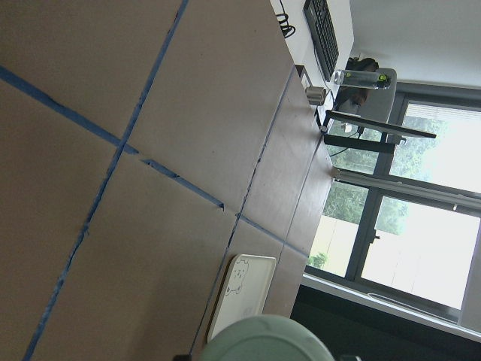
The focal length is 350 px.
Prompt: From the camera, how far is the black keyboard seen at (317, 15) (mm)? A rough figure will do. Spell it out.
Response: One thousand one hundred eighty-eight millimetres.

